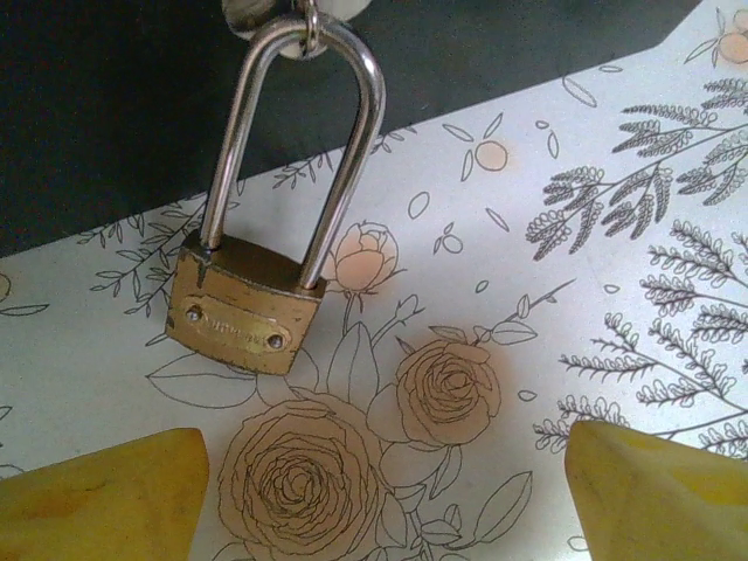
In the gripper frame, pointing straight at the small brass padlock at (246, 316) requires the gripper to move up.
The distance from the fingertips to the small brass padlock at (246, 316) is 4.0 centimeters.
